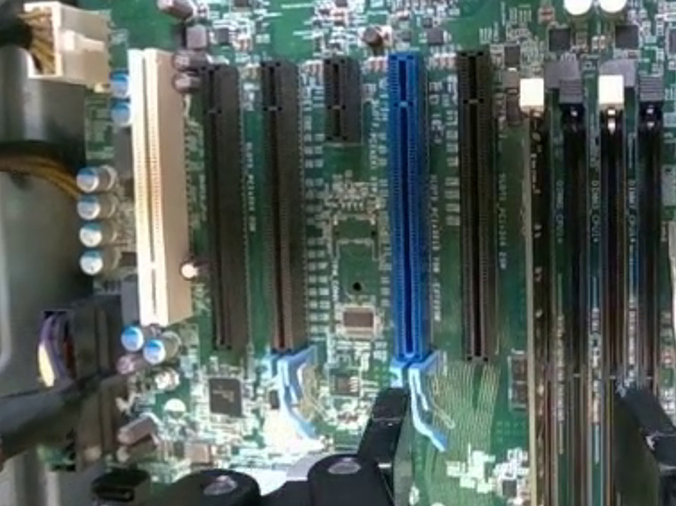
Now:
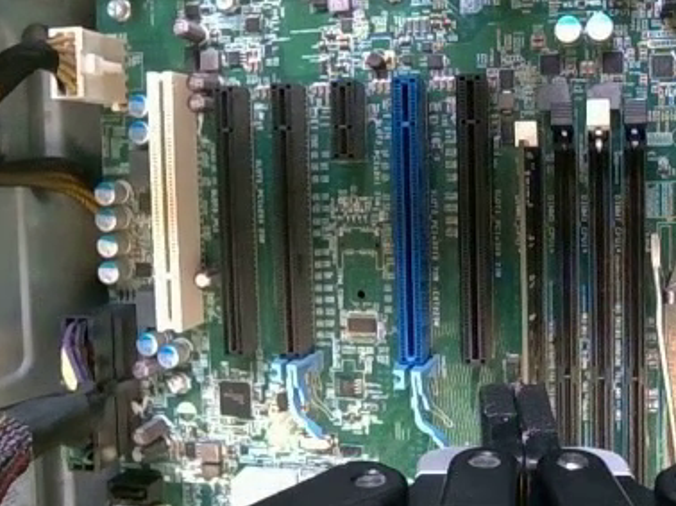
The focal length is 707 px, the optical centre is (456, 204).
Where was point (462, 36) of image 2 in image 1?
[464, 10]
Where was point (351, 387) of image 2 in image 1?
[347, 384]
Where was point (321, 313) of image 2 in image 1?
[314, 307]
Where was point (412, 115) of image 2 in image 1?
[410, 94]
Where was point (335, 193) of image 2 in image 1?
[329, 179]
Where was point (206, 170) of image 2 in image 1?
[194, 154]
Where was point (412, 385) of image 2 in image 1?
[410, 383]
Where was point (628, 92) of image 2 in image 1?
[643, 68]
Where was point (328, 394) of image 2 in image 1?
[322, 392]
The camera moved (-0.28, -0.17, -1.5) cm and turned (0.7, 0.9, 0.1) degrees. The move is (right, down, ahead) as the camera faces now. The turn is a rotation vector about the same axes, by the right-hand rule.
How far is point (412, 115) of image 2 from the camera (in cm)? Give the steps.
Same point in image 1: (410, 94)
Lens distortion: small
Corrected for the turn = (410, 94) rotated by (-0.7, -0.9, -0.1) degrees = (399, 103)
Parallax in x = 399 - 412 = -13 px
Pixels from centre = 399 - 456 = -57 px
Depth = (focal length × move right - pixels from centre × move ahead) / parallax = (707 × (-0.28) - (-57) × (-1.5)) / (-13) = (-197.96 - 85.5) / (-13) = -283.46 / (-13) = 21.8 cm
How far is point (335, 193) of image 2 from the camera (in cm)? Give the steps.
Same point in image 1: (329, 179)
Lens distortion: small
Corrected for the turn = (329, 179) rotated by (-0.7, -0.9, -0.1) degrees = (318, 188)
Parallax in x = 318 - 335 = -17 px
Pixels from centre = 318 - 456 = -138 px
Depth = (focal length × move right - pixels from centre × move ahead) / parallax = (707 × (-0.28) - (-138) × (-1.5)) / (-17) = (-197.96 - 207) / (-17) = -404.96 / (-17) = 23.8 cm
